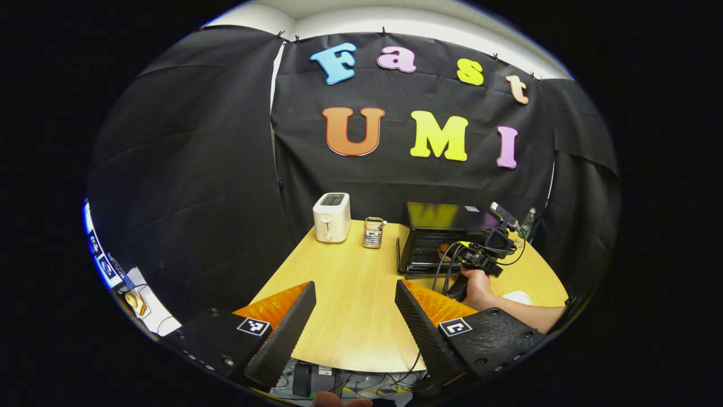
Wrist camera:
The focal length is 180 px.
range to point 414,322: 9 cm
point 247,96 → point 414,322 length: 94 cm
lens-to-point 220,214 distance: 56 cm
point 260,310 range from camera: 8 cm
